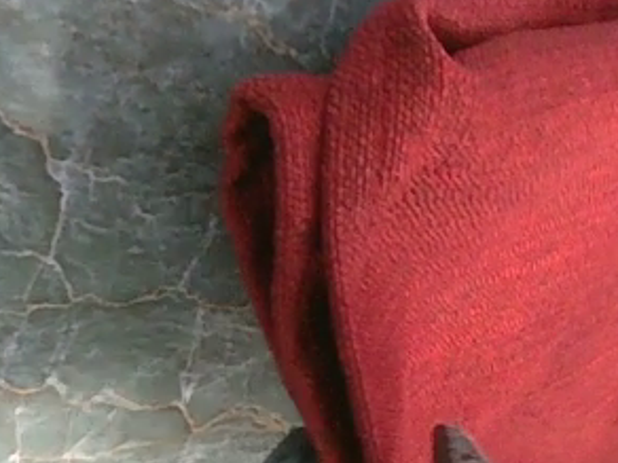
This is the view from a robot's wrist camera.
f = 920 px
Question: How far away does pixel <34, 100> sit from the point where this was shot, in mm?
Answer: 109

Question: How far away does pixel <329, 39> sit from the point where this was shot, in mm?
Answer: 133

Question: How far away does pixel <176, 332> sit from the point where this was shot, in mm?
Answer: 142

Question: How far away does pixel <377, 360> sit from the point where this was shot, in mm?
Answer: 153

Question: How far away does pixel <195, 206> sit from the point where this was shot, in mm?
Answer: 132

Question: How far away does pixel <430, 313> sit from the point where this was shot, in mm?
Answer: 162

